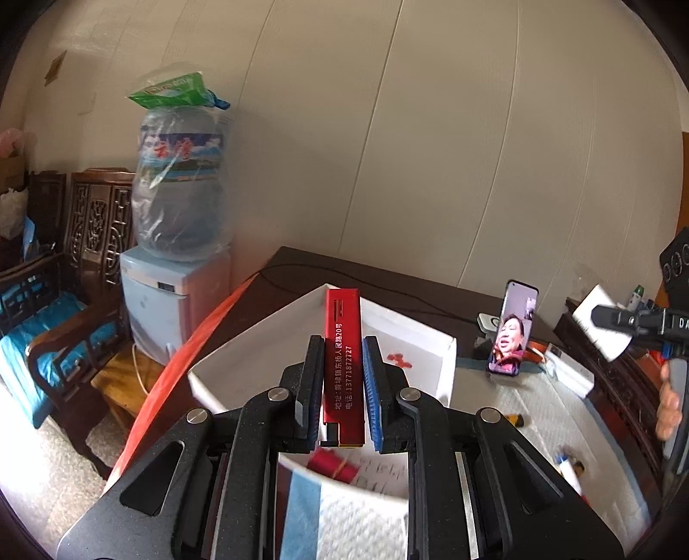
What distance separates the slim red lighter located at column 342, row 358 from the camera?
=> I'd say 11.2 centimetres.
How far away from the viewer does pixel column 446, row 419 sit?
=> That's 6.6 centimetres.
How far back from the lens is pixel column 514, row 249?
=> 72.0 centimetres or so.
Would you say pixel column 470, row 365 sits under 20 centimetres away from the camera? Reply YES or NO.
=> NO
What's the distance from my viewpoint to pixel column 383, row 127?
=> Roughly 62.2 centimetres from the viewpoint.
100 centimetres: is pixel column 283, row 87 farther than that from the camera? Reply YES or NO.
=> NO
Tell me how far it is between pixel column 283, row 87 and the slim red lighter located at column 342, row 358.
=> The distance is about 76.6 centimetres.
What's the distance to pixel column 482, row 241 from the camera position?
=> It's 72.2 centimetres away.
